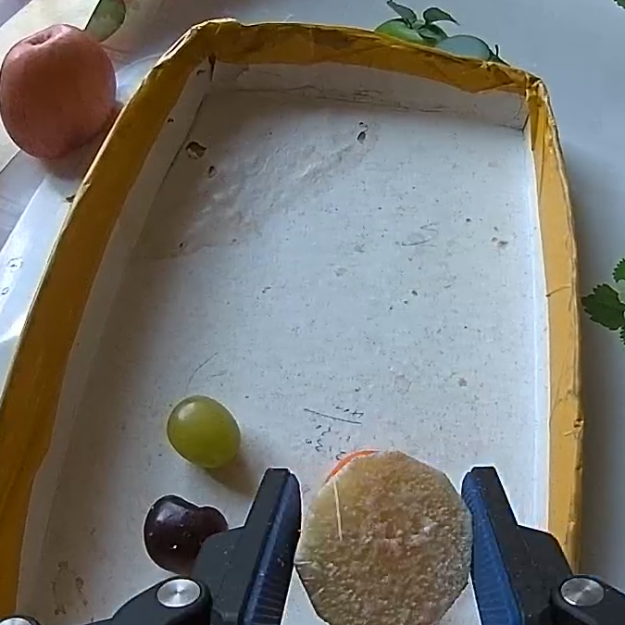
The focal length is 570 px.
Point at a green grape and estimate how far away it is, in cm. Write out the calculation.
Location: (204, 431)
Edge pixels: (168, 414), (239, 450)
Apparent span = sqrt((239 - 168)^2 + (450 - 414)^2) = 80 px
True span: about 2.8 cm
Depth = focal length * true span / apparent span = 570 * 2.8 / 80 = 19.9 cm
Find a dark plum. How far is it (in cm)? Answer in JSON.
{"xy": [178, 531], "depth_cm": 16.7}
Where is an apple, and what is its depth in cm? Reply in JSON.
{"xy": [57, 89], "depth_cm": 23.7}
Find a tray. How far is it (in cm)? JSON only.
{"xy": [557, 249], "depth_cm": 22.5}
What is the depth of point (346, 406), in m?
0.22
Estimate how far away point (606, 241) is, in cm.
26.9
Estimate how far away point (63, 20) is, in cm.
38.8
